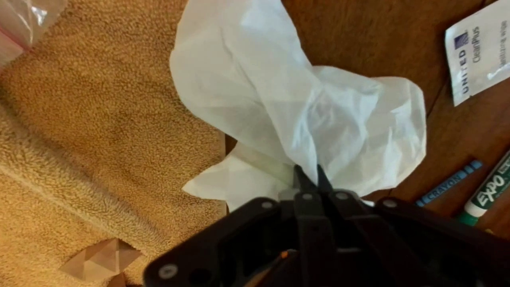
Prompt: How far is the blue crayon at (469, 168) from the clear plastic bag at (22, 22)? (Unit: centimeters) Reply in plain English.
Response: Roughly 33.2 centimeters in a straight line.

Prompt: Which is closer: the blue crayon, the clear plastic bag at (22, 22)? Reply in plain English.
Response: It looks like the clear plastic bag is nearer.

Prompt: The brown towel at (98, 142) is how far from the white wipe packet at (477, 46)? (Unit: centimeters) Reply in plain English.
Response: Approximately 26.5 centimeters.

